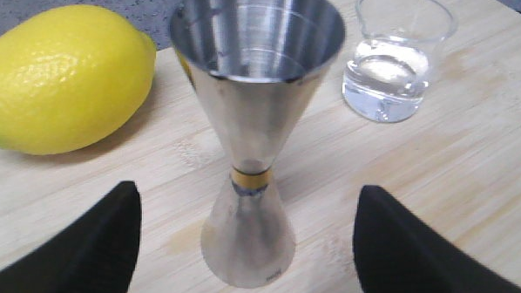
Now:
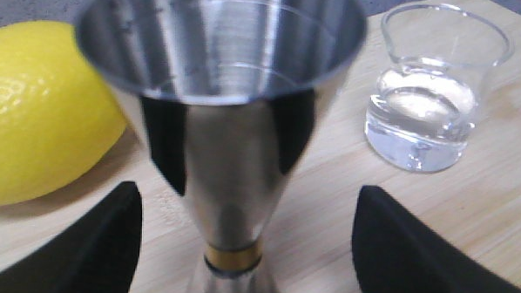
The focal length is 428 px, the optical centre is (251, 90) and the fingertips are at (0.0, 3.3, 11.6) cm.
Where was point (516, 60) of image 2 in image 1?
[467, 30]
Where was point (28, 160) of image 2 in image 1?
[82, 117]
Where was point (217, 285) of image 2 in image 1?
[241, 199]
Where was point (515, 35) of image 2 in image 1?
[468, 7]
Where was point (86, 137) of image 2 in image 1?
[124, 99]
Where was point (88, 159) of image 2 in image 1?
[124, 116]
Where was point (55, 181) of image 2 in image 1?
[100, 133]
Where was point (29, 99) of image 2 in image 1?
[82, 71]
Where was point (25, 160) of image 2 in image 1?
[80, 117]
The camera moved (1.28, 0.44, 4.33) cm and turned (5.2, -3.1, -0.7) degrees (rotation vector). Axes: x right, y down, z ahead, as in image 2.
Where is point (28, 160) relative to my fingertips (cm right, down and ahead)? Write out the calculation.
Same point in image 1: (82, 117)
Lens distortion: small
With the camera's turn undone = (82, 117) rotated by (-5.2, 3.1, 0.7) degrees = (106, 154)
Shift in x = 106 - 28 = 78 px
Pixels from centre = 106 - 251 = -145 px
Depth = (focal length · move right - pixels from centre · move ahead) / shift = (428 · 1.28 - (-145) · 4.33) / 78 = (547.84 - (-627.85)) / 78 = 1175.69 / 78 = 15.1 cm
Right of the camera = (x - centre x) · depth / focal length = (28 - 251) · 15.1 / 428 = -7.9 cm
Down from the camera = (y - centre y) · depth / focal length = (160 - 90) · 15.1 / 428 = 2.5 cm
From the fingertips = (right, down, depth) - fingertips = (-7.9, 2.5, 15.1) - (0.0, 3.3, 11.6) = (-7.9, -0.8, 3.5) cm
Between the fingers? no
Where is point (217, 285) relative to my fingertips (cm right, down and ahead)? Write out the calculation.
Same point in image 1: (241, 199)
Lens distortion: small
With the camera's turn undone = (241, 199) rotated by (-5.2, 3.1, 0.7) degrees = (263, 241)
Shift in x = 263 - 217 = 46 px
Pixels from centre = 263 - 251 = 12 px
Depth = (focal length · move right - pixels from centre · move ahead) / shift = (428 · 1.28 - 12 · 4.33) / 46 = (547.84 - 51.96) / 46 = 495.88 / 46 = 10.8 cm
Right of the camera = (x - centre x) · depth / focal length = (217 - 251) · 10.8 / 428 = -0.9 cm
Down from the camera = (y - centre y) · depth / focal length = (285 - 90) · 10.8 / 428 = 4.9 cm
From the fingertips = (right, down, depth) - fingertips = (-0.9, 4.9, 10.8) - (0.0, 3.3, 11.6) = (-0.9, 1.6, -0.8) cm
Between the fingers? maybe
